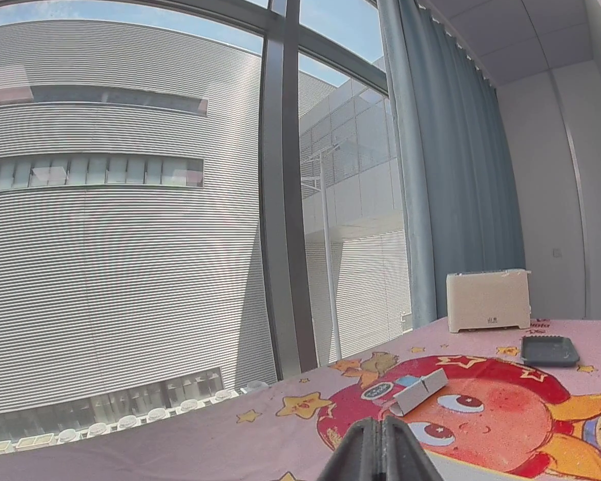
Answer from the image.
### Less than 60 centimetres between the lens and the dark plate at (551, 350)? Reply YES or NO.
YES

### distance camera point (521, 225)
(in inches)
91.8 inches

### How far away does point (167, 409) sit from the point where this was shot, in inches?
27.0 inches

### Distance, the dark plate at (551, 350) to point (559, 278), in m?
2.734 metres

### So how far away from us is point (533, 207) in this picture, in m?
2.216 metres

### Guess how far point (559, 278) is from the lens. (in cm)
194.7 centimetres

